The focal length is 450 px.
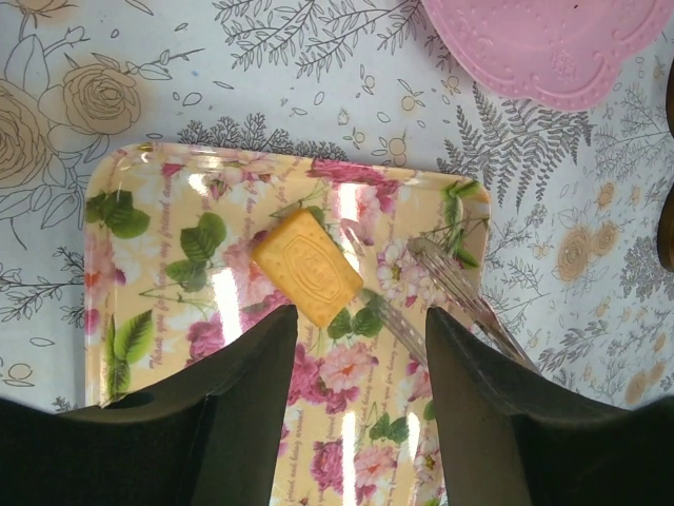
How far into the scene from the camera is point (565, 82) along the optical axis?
278mm

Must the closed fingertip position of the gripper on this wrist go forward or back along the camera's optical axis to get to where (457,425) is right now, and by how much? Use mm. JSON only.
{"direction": "back", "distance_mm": 57}

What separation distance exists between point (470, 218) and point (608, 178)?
156 mm

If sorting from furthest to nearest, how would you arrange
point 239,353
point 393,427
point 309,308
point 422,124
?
point 393,427 → point 422,124 → point 309,308 → point 239,353

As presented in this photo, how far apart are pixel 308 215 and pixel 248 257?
0.035m

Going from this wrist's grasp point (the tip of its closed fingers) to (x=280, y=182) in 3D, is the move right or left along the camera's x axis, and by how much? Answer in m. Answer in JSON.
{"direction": "left", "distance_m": 0.035}

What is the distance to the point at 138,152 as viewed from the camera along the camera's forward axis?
0.581 ft

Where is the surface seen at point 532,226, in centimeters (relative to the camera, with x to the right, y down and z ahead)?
(14.1, -1.9, 31.7)

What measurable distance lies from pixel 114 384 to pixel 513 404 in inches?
7.42

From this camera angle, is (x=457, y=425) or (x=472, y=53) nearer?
(x=457, y=425)

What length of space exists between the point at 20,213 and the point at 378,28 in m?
0.178

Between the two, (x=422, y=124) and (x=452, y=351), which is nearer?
(x=452, y=351)

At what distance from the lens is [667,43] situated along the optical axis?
0.343 meters

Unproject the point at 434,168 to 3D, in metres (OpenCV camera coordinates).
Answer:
(0.058, -0.050, 0.264)

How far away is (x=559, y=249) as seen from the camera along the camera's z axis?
1.110 feet

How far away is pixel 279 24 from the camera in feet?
0.674

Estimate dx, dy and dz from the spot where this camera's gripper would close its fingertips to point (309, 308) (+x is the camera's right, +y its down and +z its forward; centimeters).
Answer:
(-2.2, 0.8, 8.1)

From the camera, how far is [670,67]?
13.90 inches

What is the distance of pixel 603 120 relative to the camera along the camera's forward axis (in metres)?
0.328

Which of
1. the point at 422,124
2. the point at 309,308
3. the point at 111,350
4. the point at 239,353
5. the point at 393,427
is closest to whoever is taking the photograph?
the point at 239,353

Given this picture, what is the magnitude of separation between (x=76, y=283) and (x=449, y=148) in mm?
203

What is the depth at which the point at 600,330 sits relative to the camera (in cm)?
39.5

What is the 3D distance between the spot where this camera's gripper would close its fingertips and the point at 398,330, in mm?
131

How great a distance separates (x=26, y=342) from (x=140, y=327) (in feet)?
0.136

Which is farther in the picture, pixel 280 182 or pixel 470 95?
pixel 470 95

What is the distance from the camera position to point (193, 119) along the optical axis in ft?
0.651

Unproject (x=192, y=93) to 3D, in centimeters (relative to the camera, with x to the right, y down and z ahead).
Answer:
(-6.1, -6.7, 19.6)
